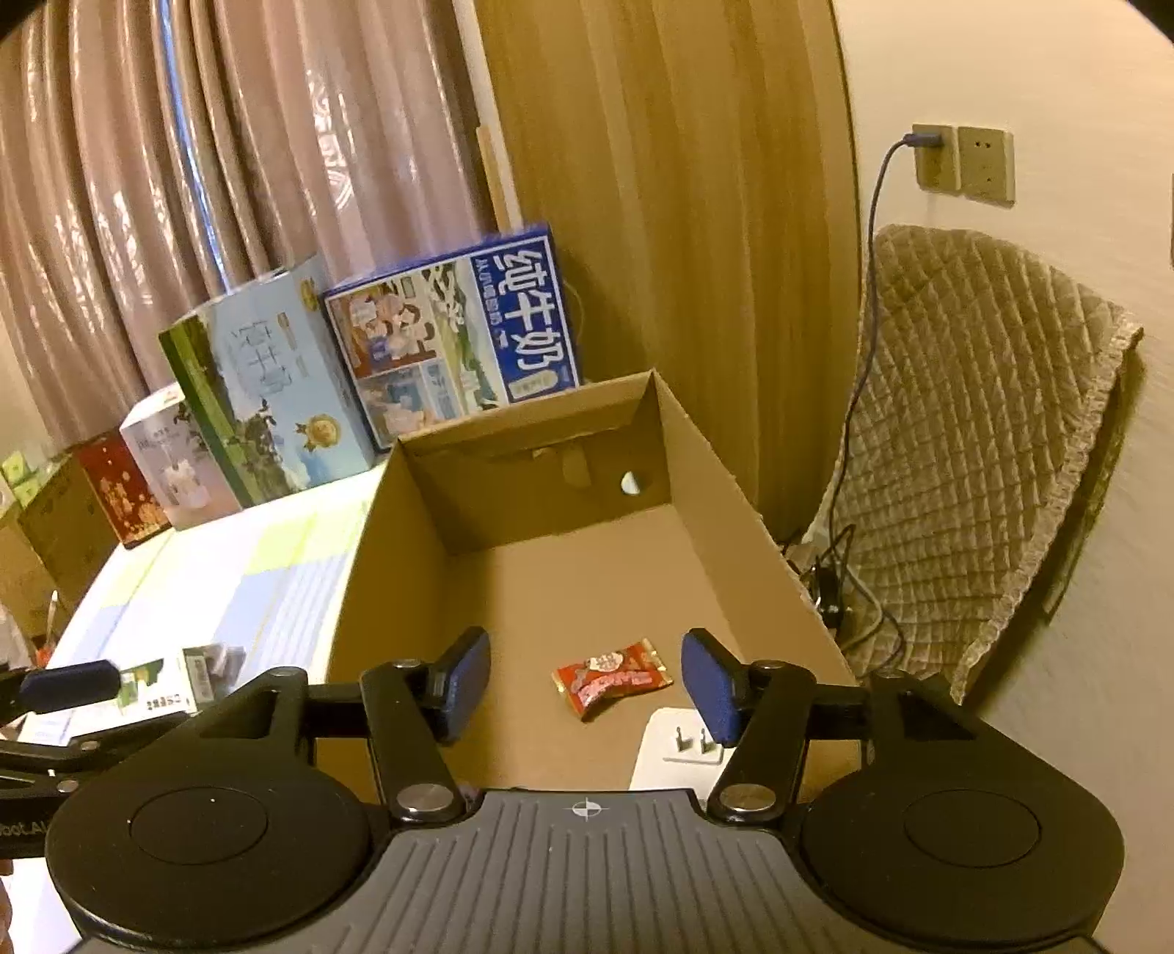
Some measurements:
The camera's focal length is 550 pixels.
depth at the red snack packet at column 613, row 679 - 34 cm.
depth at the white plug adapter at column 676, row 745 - 27 cm.
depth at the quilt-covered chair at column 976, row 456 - 51 cm.
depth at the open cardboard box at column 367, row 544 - 32 cm.
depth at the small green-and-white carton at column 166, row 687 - 36 cm.
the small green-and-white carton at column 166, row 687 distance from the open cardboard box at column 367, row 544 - 27 cm.
